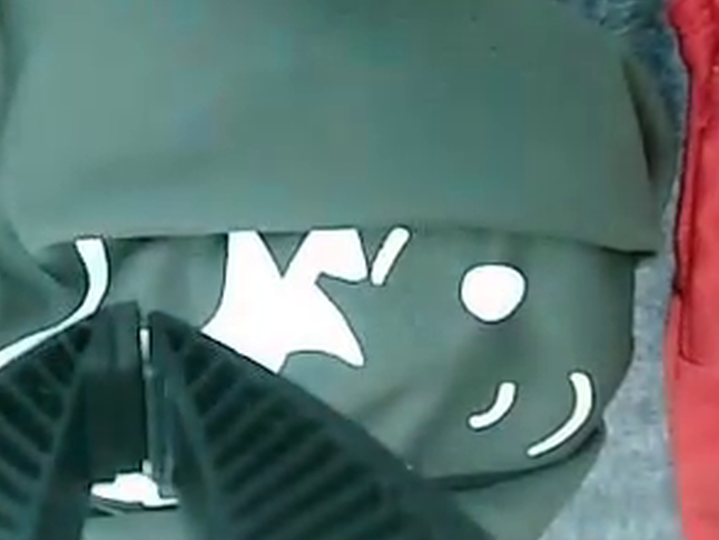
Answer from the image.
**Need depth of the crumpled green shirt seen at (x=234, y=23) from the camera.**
Approximately 17.3 centimeters.

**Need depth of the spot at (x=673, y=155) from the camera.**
20.5 centimeters, roughly.

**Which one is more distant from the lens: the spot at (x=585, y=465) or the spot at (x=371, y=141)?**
The spot at (x=585, y=465), I'd say.

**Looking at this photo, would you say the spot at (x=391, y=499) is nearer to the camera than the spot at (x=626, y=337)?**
yes

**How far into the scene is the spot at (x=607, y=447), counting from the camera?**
Roughly 24.1 centimeters.

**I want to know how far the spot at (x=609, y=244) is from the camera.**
Around 17.8 centimeters.

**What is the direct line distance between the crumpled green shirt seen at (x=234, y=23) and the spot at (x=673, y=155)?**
Just about 8.4 centimeters.

